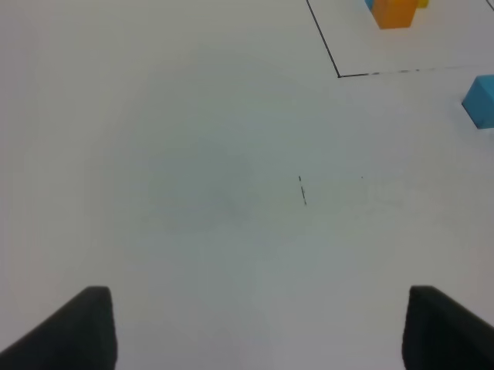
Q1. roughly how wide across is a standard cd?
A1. a standard cd is about 12 cm across.

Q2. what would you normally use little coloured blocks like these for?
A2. stacking or building

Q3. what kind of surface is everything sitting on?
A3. a plain, pale flat surface

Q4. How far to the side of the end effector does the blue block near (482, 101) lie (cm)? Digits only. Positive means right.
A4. 23.4

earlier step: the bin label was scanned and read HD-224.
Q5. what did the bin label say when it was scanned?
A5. the bin label read HD-224.

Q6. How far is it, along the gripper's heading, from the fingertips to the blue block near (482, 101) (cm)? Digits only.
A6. 37.3

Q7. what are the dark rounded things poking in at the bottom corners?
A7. they look like the two fingers of the gripper.

